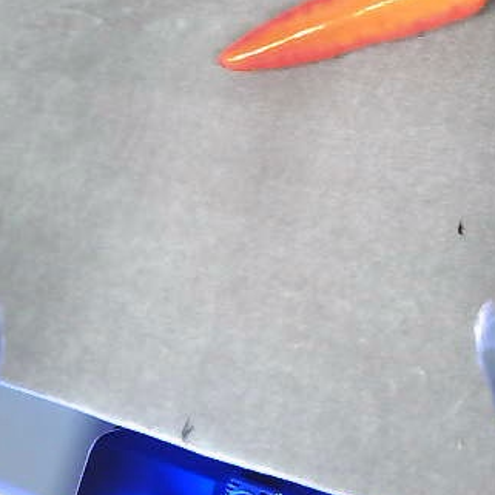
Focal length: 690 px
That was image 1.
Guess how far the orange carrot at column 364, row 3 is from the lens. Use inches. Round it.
13 inches

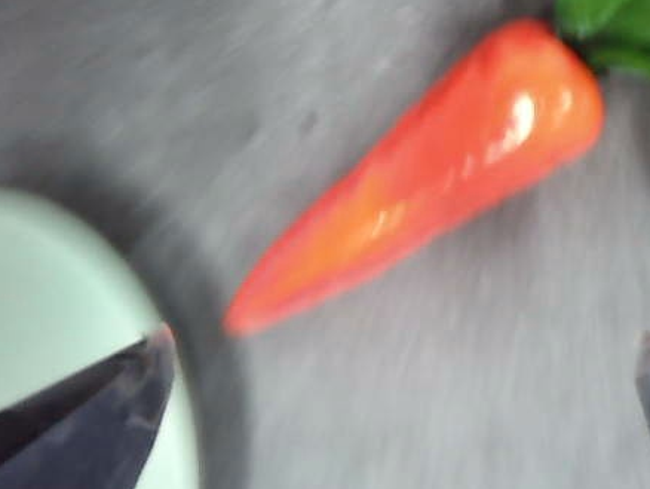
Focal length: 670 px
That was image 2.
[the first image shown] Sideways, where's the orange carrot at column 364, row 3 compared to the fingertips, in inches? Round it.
Right 2 inches

